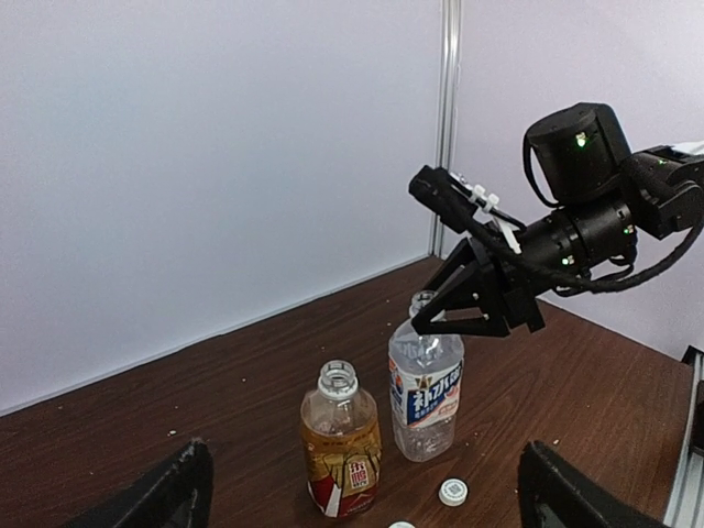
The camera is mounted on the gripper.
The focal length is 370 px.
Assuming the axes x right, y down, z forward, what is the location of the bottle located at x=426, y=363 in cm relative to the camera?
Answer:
[5.7, 7.7, 31.3]
